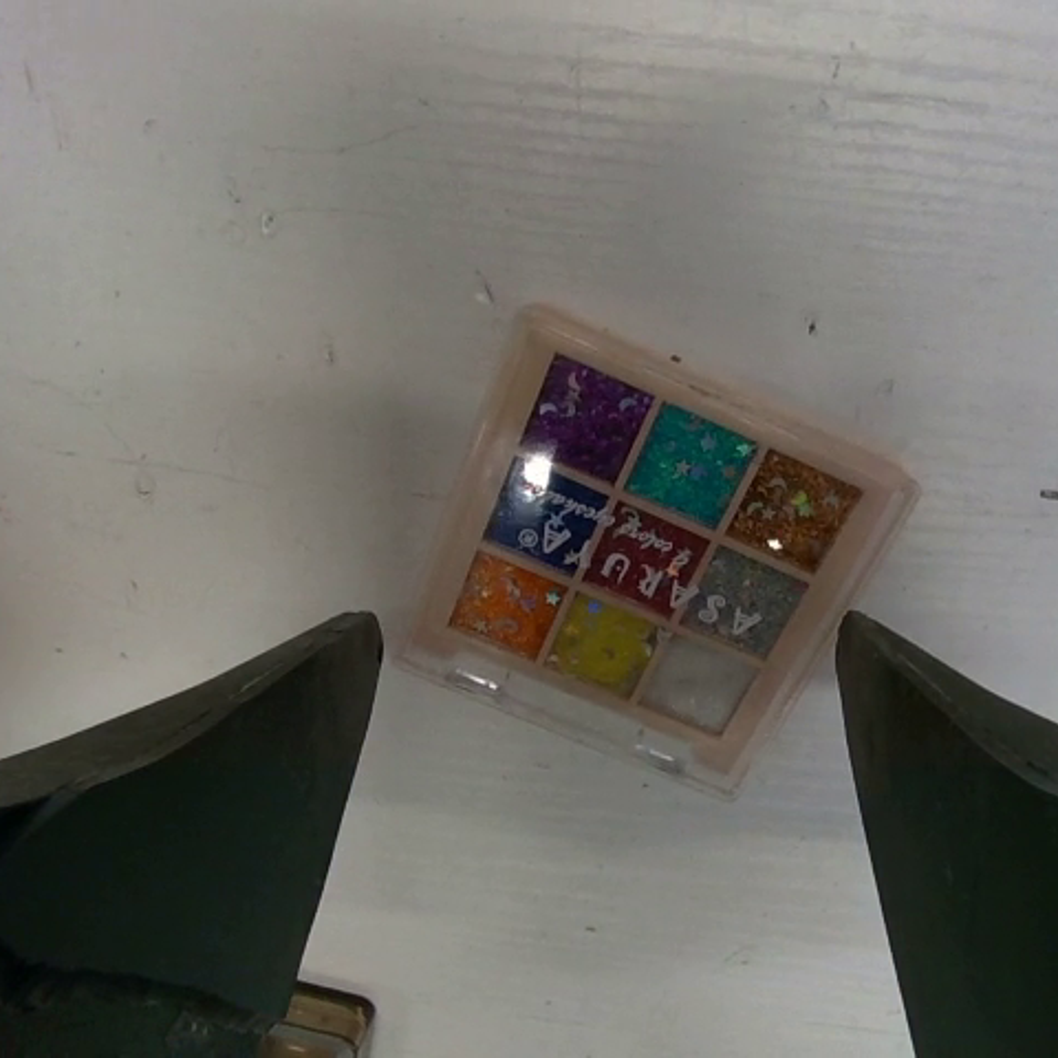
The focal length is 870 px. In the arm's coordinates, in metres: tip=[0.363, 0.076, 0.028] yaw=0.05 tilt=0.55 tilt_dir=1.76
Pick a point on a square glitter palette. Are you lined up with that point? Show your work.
Square glitter palette: at (657, 545)
Going straight down, the gripper lands at: (614, 606)
Error right in the picture ~ 0.008 m
Error up in the picture ~ 0.013 m
Picture right, in the arm's axes = (cos(yaw), sin(yaw)) = (cos(0.05), sin(0.05)) = (0.999, 0.050)
Picture up, in the arm's axes = (-sin(yaw), cos(yaw)) = (-0.050, 0.999)
Move = error right * picture right + error up * picture up = 0.008 * (0.999, 0.050) + 0.013 * (-0.050, 0.999) = (0.007, 0.013) m
New position = tip + move = (0.363, 0.076) + (0.007, 0.013) = (0.370, 0.089) m
Distance to move = sqrt(0.007**2 + 0.013**2) = 0.015 m
Lined up (within 0.02 m)? 0.015 < 0.02, so yes
